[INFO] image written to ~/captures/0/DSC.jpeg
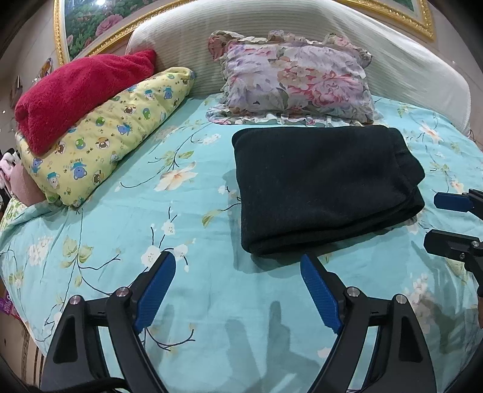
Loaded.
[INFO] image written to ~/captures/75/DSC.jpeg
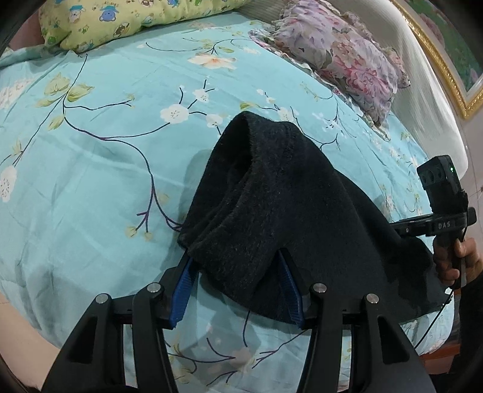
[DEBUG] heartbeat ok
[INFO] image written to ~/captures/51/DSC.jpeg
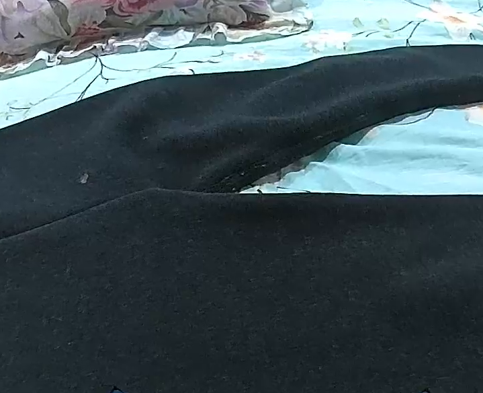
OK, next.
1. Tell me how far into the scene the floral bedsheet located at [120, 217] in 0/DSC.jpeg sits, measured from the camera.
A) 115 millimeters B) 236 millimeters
B
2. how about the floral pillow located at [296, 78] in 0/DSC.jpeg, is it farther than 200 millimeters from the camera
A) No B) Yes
B
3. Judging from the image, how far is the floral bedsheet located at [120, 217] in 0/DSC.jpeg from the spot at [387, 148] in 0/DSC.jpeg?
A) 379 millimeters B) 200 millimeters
A
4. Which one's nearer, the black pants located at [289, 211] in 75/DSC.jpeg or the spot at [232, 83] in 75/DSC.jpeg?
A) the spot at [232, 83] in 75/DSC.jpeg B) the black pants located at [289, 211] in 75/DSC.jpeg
B
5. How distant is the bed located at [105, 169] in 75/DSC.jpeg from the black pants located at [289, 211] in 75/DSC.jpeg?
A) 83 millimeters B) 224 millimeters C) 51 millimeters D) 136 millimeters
D
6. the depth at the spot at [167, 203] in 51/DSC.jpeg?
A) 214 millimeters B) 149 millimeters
A
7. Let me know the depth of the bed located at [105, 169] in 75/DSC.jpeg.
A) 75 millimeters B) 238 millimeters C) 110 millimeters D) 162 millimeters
C
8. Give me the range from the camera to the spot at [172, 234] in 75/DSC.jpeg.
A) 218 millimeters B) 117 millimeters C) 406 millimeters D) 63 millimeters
B
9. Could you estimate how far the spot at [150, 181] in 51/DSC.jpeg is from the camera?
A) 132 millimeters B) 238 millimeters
B
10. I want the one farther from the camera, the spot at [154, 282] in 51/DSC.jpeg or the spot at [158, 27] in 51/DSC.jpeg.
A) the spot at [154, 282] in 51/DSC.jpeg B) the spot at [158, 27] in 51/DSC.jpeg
B
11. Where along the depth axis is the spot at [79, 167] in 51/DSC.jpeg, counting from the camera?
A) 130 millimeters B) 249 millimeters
B
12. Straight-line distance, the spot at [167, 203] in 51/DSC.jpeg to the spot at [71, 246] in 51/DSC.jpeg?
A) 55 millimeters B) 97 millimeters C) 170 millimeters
A
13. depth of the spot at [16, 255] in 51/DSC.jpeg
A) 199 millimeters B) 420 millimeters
A
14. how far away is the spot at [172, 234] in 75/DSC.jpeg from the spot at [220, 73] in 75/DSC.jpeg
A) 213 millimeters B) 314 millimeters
A
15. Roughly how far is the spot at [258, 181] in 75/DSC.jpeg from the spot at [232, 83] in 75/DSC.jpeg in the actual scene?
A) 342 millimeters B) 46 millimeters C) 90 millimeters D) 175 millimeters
D
